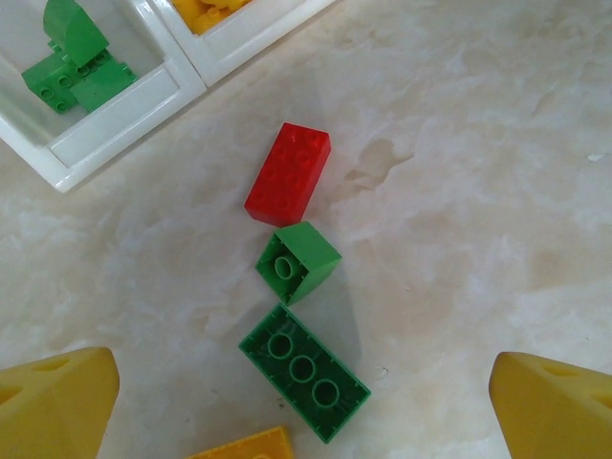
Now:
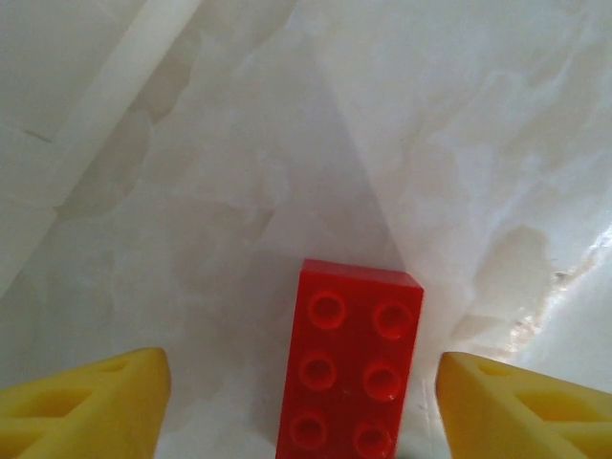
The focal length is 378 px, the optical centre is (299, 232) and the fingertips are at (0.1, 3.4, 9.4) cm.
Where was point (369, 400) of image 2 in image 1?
[296, 165]
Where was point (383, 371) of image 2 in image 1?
[305, 155]
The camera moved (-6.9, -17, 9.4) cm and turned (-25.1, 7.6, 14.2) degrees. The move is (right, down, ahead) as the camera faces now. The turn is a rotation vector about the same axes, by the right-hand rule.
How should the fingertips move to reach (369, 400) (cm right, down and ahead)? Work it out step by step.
In image 1: (296, 165)
Lens distortion: small
Corrected for the turn = (296, 165) rotated by (25.1, -7.6, -14.2) degrees = (196, -24)
Shift in y = -24 - 400 = -424 px
Pixels from centre = -24 - 232 = -256 px
Depth = (focal length * move down - pixels from centre * move ahead) / shift = (378 * (-17) - (-256) * 9.4) / (-424) = (-6426 - (-2406.4)) / (-424) = -4019.6 / (-424) = 9.5 cm
Right of the camera = (x - centre x) * depth / focal length = (369 - 299) * 9.5 / 378 = 1.8 cm
Down from the camera = (y - centre y) * depth / focal length = (400 - 232) * 9.5 / 378 = 4.2 cm
Offset = (right, down, depth) - fingertips = (1.8, 4.2, 9.5) - (0.1, 3.4, 9.4) = (1.7, 0.8, 0.1) cm
Between the fingers? yes
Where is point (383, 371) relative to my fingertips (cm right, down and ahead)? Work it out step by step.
In image 1: (305, 155)
Lens distortion: small
Corrected for the turn = (305, 155) rotated by (25.1, -7.6, -14.2) degrees = (202, -41)
Shift in y = -41 - 371 = -412 px
Pixels from centre = -41 - 232 = -273 px
Depth = (focal length * move down - pixels from centre * move ahead) / shift = (378 * (-17) - (-273) * 9.4) / (-412) = (-6426 - (-2566.2)) / (-412) = -3859.8 / (-412) = 9.4 cm
Right of the camera = (x - centre x) * depth / focal length = (383 - 299) * 9.4 / 378 = 2.1 cm
Down from the camera = (y - centre y) * depth / focal length = (371 - 232) * 9.4 / 378 = 3.5 cm
Offset = (right, down, depth) - fingertips = (2.1, 3.5, 9.4) - (0.1, 3.4, 9.4) = (2.0, 0.1, 0.0) cm
Between the fingers? maybe
